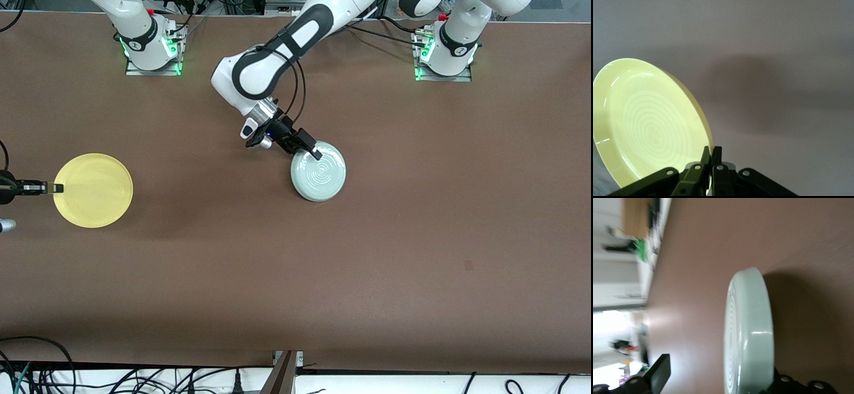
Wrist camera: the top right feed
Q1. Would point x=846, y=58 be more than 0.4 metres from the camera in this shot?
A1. No

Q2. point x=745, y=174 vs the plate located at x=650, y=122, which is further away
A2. The plate located at x=650, y=122

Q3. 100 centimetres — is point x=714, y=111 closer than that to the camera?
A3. Yes

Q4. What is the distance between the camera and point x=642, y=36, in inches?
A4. 14.6 inches

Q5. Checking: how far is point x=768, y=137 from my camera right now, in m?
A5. 0.404 metres

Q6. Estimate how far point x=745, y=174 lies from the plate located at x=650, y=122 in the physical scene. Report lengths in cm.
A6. 14.2 centimetres

